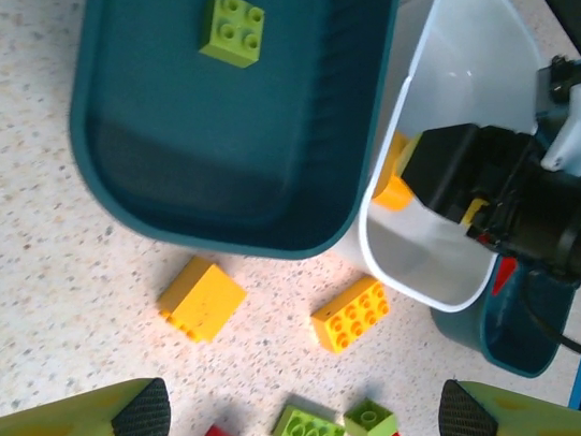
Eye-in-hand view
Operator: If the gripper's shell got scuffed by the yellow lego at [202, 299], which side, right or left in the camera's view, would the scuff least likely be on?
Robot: Right
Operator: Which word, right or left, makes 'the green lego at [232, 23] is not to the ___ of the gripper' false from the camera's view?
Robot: Left
